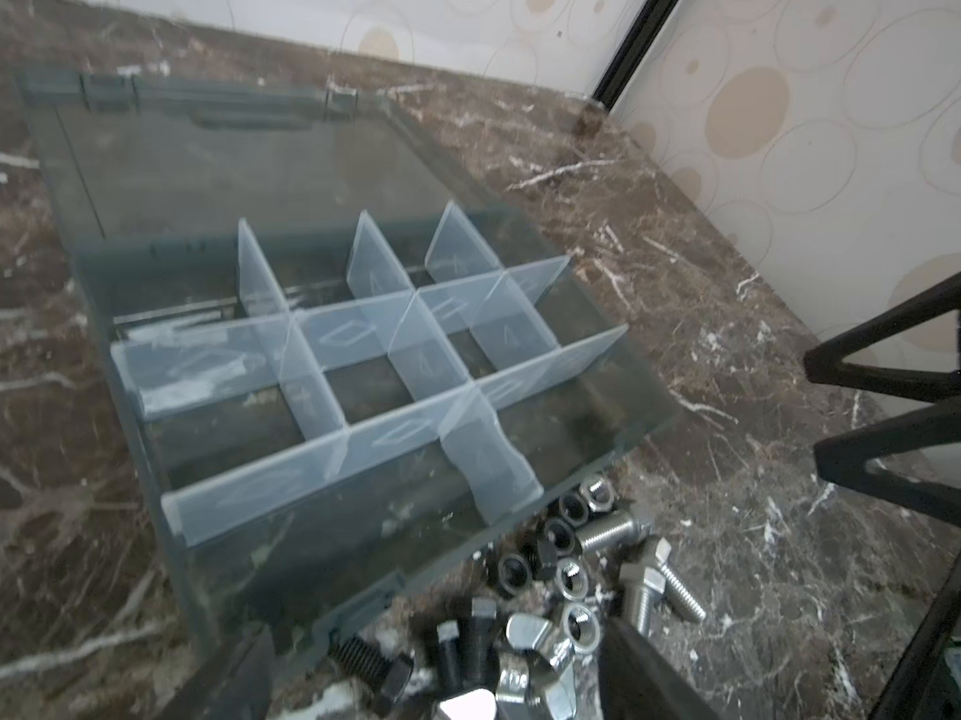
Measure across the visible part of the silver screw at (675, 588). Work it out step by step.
Physical span ≈ 5.3 cm
Opposite edges: (649, 540), (694, 622)
Apparent span = sqrt((694 - 649)^2 + (622 - 540)^2) = 94 px
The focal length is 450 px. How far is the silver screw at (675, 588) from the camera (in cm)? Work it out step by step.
Depth = focal length * physical span / apparent span = 450 * 5.3 / 94 = 25.4 cm
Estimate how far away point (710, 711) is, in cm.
7.0
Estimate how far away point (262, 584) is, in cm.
20.3
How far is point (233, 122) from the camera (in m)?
0.362
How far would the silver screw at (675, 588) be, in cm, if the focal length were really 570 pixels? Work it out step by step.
Depth = focal length * physical span / apparent span = 570 * 5.3 / 94 = 32.1 cm
